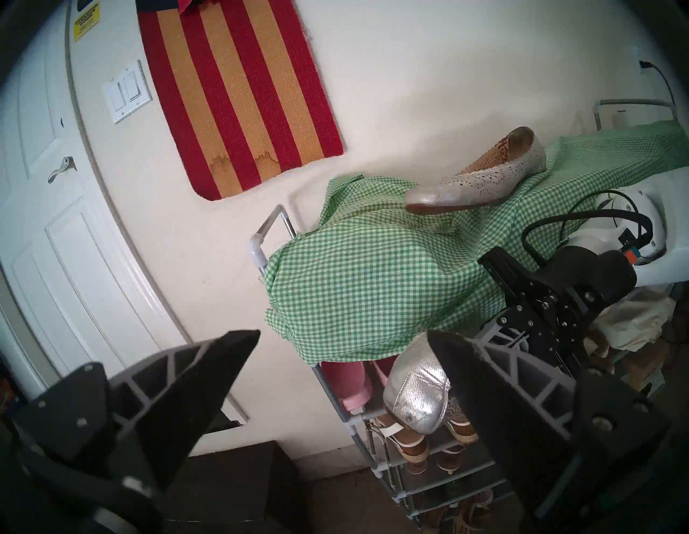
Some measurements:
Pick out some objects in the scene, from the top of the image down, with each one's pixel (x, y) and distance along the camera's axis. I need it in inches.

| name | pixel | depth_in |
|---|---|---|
| white light switch | [129, 91] | 18.9 |
| red striped rug | [244, 104] | 20.4 |
| silver flat shoe | [519, 155] | 12.3 |
| green checkered cloth | [373, 275] | 11.3 |
| pink shoe | [383, 367] | 18.8 |
| pink shoe | [350, 382] | 17.8 |
| silver flat shoe | [415, 393] | 8.0 |
| brown sandal | [460, 427] | 18.1 |
| brown sandal | [414, 447] | 18.0 |
| brown sandal | [449, 460] | 21.0 |
| brown sandal | [418, 468] | 21.8 |
| metal shoe rack | [434, 488] | 25.0 |

